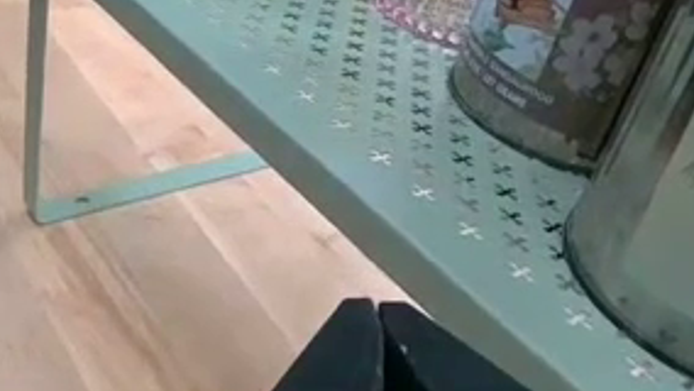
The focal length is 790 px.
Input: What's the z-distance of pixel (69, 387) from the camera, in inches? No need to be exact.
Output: The camera is 12 in from pixel (69, 387).
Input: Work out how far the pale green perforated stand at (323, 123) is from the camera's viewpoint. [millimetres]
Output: Its depth is about 212 mm.
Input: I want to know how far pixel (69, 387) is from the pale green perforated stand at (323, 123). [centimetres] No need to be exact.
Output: ~17 cm
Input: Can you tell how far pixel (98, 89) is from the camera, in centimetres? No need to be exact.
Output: The camera is 49 cm from pixel (98, 89).
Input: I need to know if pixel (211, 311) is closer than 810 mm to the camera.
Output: yes
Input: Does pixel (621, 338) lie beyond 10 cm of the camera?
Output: yes
